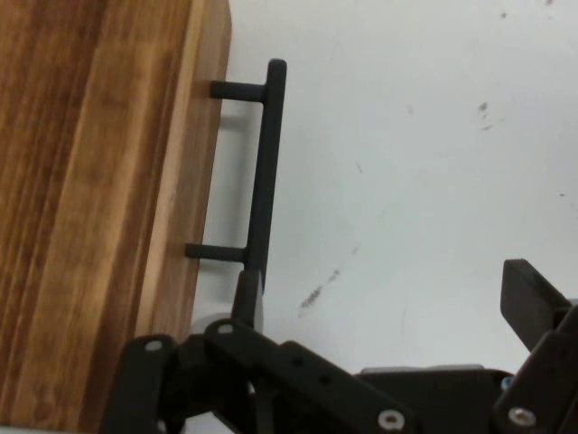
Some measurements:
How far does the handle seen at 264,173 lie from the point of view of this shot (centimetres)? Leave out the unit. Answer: 38.5
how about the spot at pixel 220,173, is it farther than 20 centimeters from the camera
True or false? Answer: True
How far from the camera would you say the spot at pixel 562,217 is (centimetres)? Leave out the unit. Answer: 43.0
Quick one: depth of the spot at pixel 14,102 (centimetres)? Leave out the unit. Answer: 32.0
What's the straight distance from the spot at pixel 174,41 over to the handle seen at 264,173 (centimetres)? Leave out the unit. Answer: 10.4
